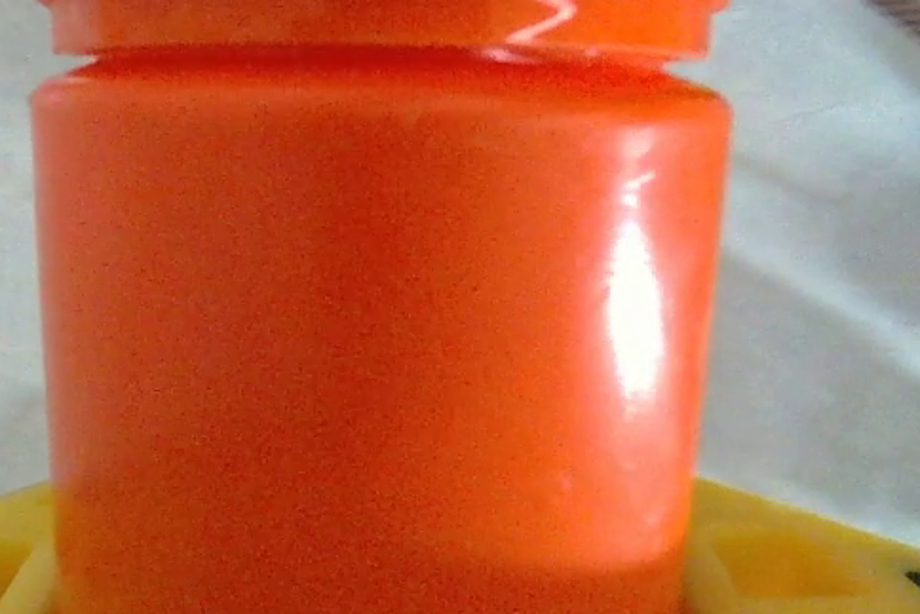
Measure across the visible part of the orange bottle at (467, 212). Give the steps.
Real size ≈ 5.2 cm
Endpoints: (38, 212), (719, 212)
Size in the image = 719 - 38 = 681 px
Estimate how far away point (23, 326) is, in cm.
28.0
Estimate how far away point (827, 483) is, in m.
0.320
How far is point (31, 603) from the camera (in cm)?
5.9
